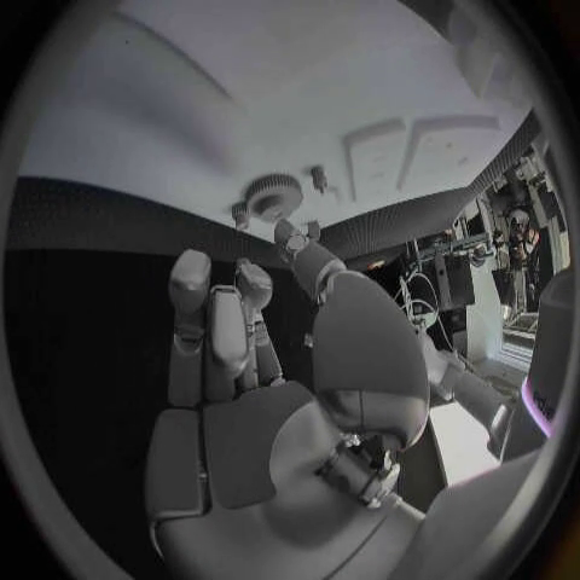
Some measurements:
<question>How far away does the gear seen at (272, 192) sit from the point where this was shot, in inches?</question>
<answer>5.7</answer>
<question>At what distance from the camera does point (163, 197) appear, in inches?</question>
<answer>4.7</answer>
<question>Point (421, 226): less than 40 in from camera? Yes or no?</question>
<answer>Yes.</answer>
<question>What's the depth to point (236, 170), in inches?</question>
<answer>4.8</answer>
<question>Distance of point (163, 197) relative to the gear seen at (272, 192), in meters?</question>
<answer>0.106</answer>
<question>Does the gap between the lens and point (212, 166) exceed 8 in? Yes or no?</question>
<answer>No.</answer>
